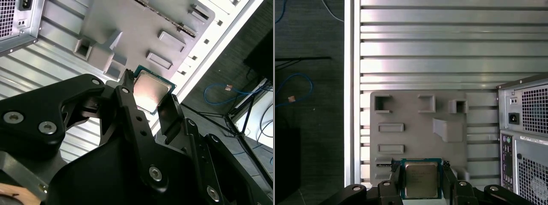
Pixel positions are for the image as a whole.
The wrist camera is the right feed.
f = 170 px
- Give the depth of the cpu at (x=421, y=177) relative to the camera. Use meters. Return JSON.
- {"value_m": 0.149}
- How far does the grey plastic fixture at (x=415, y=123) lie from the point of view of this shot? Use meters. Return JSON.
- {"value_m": 0.381}
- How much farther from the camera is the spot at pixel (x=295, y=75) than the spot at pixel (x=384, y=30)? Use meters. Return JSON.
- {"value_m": 0.846}
